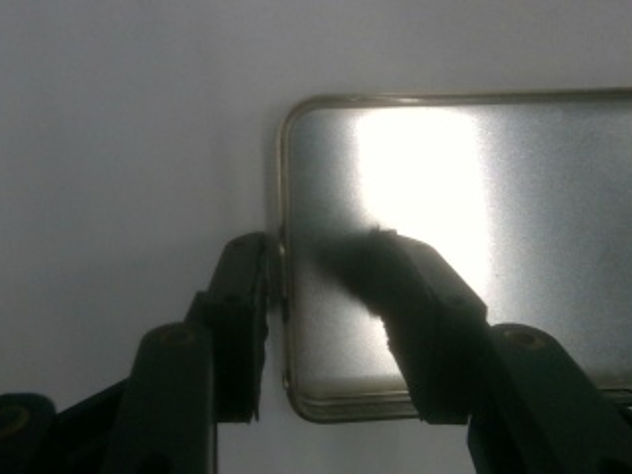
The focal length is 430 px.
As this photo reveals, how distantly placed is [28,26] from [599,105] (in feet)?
0.457

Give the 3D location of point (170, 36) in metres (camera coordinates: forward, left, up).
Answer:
(0.097, 0.034, 0.047)

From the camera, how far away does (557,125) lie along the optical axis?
0.370 feet

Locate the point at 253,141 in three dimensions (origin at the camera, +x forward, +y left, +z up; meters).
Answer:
(0.105, 0.015, 0.024)

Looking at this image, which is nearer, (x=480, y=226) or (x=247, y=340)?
(x=247, y=340)

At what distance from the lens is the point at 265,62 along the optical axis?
0.332ft

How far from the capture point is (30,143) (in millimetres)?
99

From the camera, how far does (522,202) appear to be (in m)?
0.116

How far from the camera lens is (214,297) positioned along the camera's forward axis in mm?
69

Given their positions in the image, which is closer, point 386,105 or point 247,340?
point 247,340

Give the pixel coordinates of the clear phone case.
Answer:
(502, 245)

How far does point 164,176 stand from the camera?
0.104 m

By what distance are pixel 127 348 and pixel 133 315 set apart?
0.010 metres

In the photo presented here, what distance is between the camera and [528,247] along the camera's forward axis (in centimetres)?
12.0

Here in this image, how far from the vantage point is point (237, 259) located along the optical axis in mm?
82

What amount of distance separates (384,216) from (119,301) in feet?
0.240

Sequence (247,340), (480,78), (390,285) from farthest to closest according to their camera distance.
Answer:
(480,78), (390,285), (247,340)
